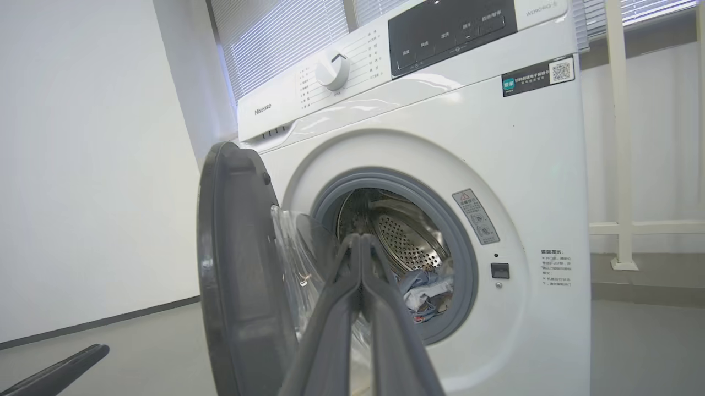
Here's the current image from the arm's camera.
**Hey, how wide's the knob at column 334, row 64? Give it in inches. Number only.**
2.0

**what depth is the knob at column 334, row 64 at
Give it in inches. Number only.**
15.5

